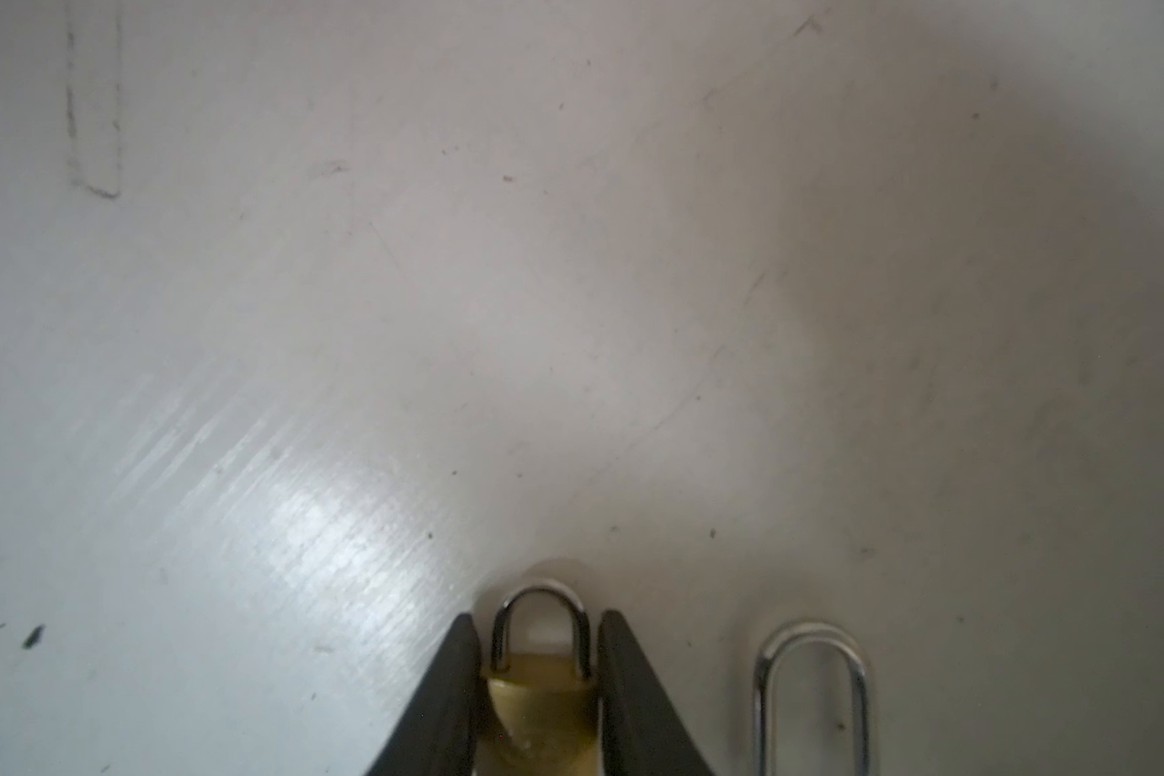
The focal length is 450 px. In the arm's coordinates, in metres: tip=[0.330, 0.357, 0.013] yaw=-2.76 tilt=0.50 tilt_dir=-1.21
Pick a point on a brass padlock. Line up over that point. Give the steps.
Brass padlock: pixel (540, 713)
Where the gripper would land: (536, 637)
Error right in the image ≈ 0.001 m
Error up in the image ≈ -0.008 m
Image right, in the arm's axes = (cos(yaw), sin(yaw)) = (cos(-2.76), sin(-2.76)) = (-0.928, -0.372)
Image up, in the arm's axes = (-sin(yaw), cos(yaw)) = (0.372, -0.928)
Move = error right × image right + error up × image up = 0.001 × (-0.928, -0.372) + (-0.008) × (0.372, -0.928) = (-0.004, 0.007) m
Target = tip + move = (0.330, 0.357) + (-0.004, 0.007) = (0.326, 0.364) m
Length of the move = √((-0.004)² + 0.007²) = 0.008 m
Already lined up (within 0.02 m)? 0.008 < 0.02, so yes
